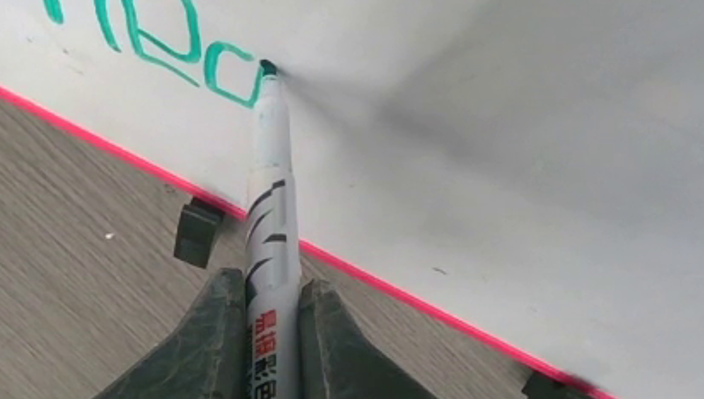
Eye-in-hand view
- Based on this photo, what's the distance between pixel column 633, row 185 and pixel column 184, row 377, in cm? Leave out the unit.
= 10.6
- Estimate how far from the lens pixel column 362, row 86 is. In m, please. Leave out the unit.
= 0.169
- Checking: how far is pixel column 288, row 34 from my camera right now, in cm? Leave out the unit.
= 16.2
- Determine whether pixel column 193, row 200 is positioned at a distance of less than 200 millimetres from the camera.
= Nope.
